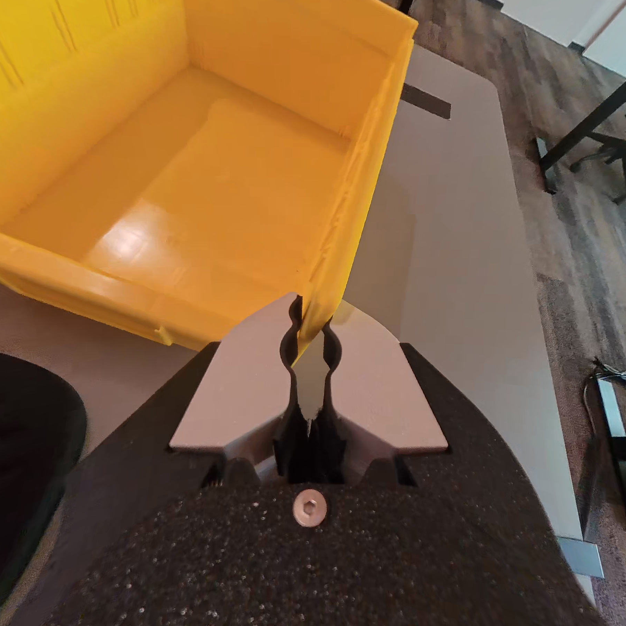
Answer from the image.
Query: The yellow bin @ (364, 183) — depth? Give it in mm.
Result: 137
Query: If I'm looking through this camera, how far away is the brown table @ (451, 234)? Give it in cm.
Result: 29.0
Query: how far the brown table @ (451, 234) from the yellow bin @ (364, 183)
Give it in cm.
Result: 19.4
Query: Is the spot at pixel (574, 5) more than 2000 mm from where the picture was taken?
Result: yes
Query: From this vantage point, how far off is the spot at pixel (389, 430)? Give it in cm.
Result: 6.7
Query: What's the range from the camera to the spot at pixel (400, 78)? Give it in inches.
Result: 7.3
